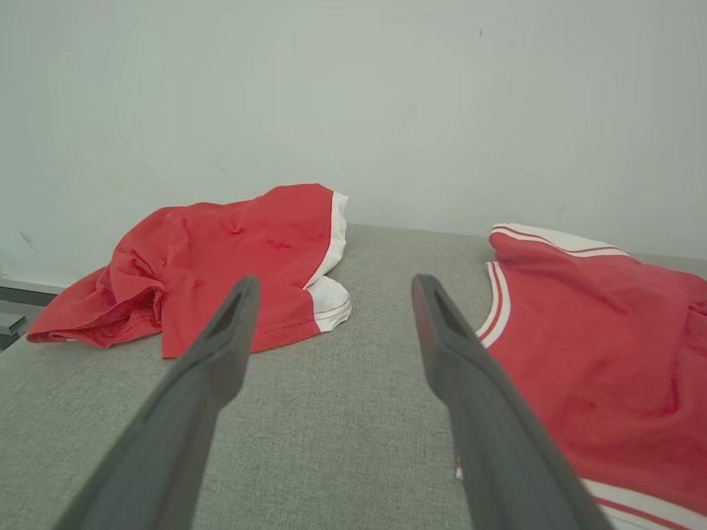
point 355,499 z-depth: 0.191 metres
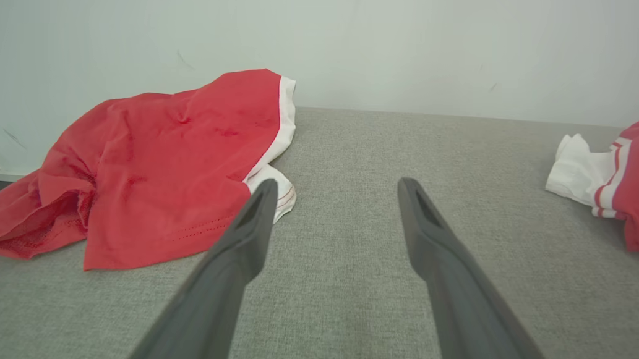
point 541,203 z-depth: 0.235 metres
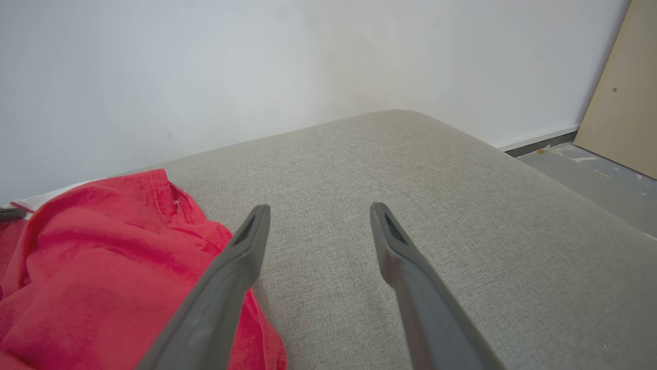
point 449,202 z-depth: 0.229 metres
